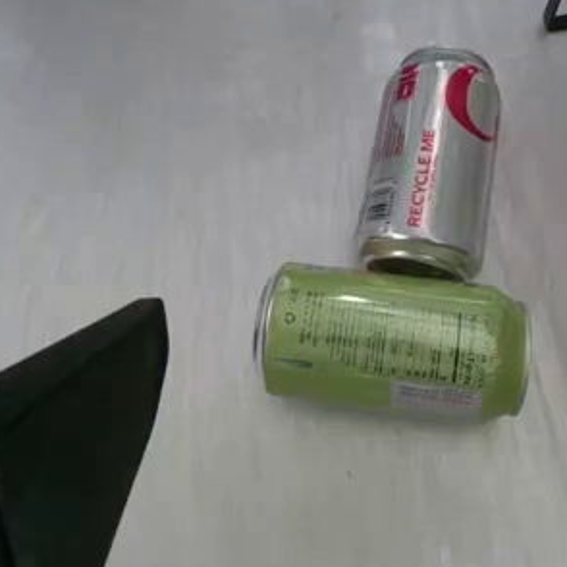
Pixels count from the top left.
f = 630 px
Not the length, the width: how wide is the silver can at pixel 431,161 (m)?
Around 0.06 m.

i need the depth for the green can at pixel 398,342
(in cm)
Around 27 cm.

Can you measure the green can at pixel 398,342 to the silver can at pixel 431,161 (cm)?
Around 9 cm.

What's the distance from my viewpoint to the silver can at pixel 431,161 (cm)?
Around 31 cm.

